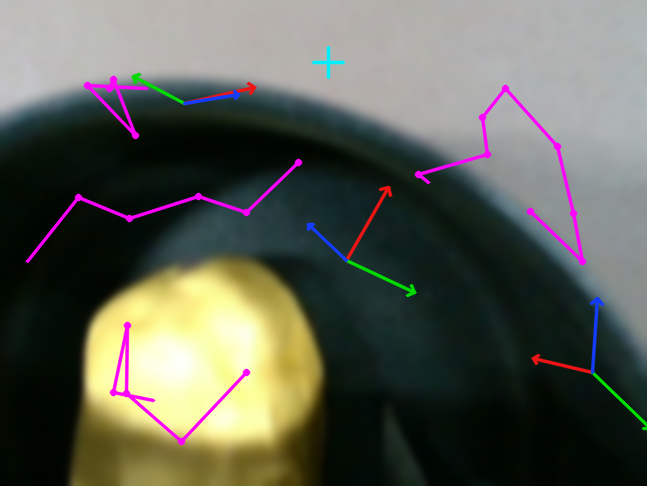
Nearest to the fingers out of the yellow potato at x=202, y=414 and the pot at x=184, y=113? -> the yellow potato
